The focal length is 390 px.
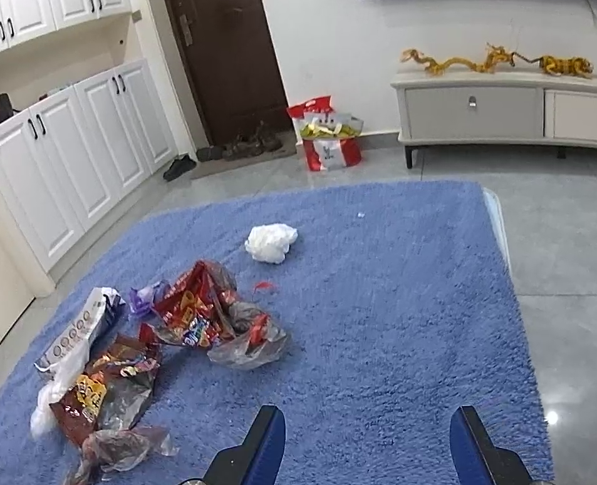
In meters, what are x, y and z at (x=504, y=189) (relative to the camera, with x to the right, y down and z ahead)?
(0.771, -0.232, 1.329)

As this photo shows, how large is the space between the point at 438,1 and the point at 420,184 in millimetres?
1508

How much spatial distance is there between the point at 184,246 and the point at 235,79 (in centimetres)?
246.3

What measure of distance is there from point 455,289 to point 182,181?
248.7 centimetres

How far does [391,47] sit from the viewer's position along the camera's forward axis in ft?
5.397

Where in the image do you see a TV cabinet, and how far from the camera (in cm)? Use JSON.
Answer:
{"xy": [566, 116], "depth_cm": 127.6}

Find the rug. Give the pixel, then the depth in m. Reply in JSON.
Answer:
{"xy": [391, 329], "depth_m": 0.274}

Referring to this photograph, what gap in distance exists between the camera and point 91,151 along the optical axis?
2.108 meters

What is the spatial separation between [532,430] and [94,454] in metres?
0.302

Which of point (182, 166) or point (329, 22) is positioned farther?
point (182, 166)

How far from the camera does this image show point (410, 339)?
260mm

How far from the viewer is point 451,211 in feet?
1.261

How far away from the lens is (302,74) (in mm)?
1882

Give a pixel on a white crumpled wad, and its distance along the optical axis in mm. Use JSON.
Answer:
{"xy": [272, 243], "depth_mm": 386}

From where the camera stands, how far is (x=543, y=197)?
48.08 inches

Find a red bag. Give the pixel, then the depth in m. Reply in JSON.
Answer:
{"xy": [328, 138], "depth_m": 1.797}

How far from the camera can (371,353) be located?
0.260m

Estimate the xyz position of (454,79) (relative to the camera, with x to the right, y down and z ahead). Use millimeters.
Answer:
(589, -689, 1387)

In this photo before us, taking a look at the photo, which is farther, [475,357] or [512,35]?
[512,35]

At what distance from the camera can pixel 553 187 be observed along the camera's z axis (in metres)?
1.263

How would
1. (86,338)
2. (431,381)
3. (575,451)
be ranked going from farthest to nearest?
(575,451)
(86,338)
(431,381)
